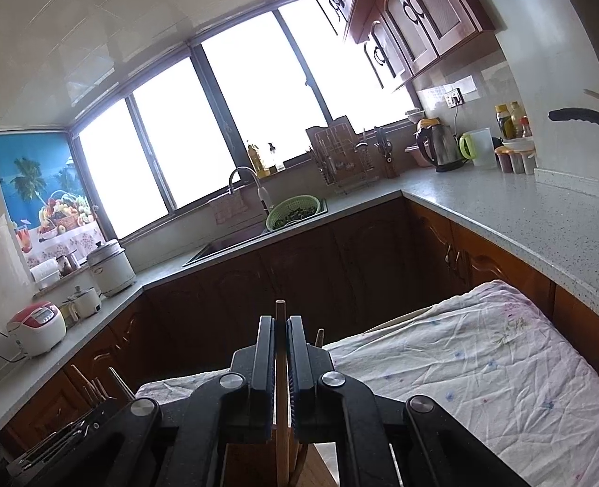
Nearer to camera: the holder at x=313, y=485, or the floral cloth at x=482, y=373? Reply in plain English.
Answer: It's the holder.
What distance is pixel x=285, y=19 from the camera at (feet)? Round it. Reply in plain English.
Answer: 5 ft, roughly.
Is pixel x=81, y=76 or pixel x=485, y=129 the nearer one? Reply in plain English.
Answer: Pixel x=485, y=129, it seems.
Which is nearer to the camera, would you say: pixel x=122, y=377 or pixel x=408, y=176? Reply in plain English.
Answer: Pretty sure it's pixel x=122, y=377.
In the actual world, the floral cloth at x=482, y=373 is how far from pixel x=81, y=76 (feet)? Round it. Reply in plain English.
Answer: roughly 8 ft
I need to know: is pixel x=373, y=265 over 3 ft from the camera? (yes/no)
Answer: yes
